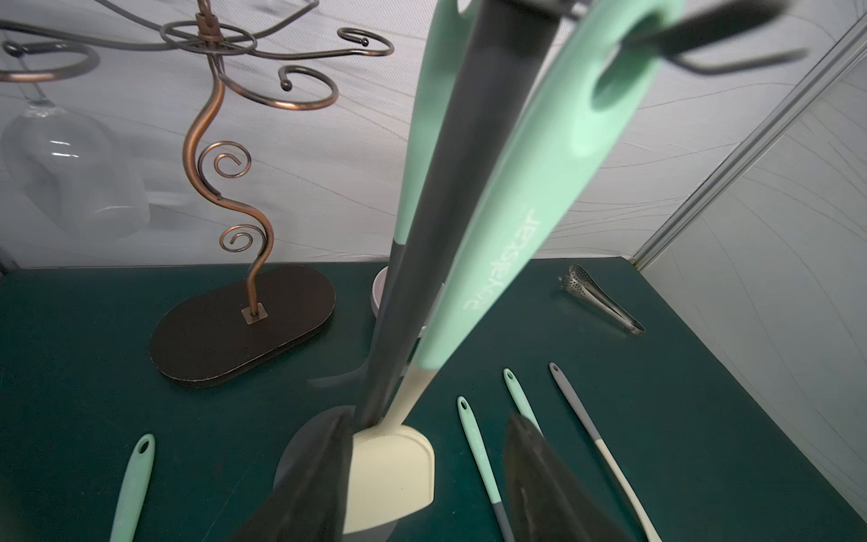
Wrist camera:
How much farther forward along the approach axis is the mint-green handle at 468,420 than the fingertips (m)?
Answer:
0.204 m
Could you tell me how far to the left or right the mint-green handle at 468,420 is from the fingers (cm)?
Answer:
Right: 5.2 cm
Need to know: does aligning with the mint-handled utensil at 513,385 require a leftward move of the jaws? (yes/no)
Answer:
No
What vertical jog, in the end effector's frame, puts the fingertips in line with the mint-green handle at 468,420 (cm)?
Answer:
Down: 26.3 cm
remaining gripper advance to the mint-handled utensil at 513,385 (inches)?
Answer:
10.2 in
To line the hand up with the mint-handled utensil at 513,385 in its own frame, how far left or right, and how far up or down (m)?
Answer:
Right: 0.124 m / down: 0.264 m
